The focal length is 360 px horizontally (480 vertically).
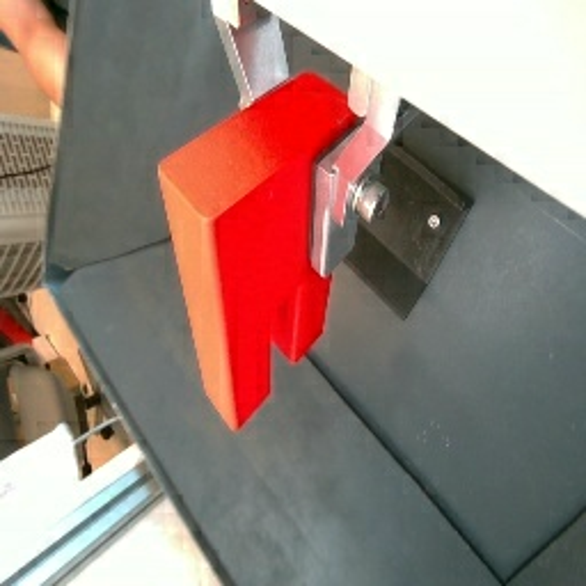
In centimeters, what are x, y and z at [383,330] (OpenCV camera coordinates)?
(11.3, 3.3, 41.4)

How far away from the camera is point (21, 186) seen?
1396 millimetres

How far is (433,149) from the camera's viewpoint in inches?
14.13

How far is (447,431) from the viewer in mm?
390

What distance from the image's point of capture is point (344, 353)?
445 mm

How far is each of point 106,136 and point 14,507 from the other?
343mm

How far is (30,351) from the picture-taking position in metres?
1.802

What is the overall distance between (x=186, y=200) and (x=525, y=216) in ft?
1.112

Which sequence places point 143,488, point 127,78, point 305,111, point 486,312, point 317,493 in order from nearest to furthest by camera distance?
point 305,111 < point 486,312 < point 317,493 < point 127,78 < point 143,488

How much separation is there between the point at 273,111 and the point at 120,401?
17.40 inches

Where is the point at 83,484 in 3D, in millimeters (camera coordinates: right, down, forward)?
(-255, 180, 444)

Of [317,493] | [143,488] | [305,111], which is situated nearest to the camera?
[305,111]

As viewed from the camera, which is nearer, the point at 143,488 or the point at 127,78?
the point at 127,78

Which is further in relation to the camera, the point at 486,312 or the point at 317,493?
the point at 317,493

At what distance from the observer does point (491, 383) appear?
360 mm

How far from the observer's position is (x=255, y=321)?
0.415 feet

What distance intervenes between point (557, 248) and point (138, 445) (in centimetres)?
48.6

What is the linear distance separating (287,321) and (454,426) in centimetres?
30.8

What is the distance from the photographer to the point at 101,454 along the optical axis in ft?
6.806

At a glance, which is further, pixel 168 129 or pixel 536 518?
pixel 168 129

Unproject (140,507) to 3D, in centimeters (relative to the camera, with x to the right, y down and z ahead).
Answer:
(-18.9, 20.9, 46.2)

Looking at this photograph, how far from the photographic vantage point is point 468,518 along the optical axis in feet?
1.280

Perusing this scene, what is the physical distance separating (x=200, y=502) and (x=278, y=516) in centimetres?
9.3
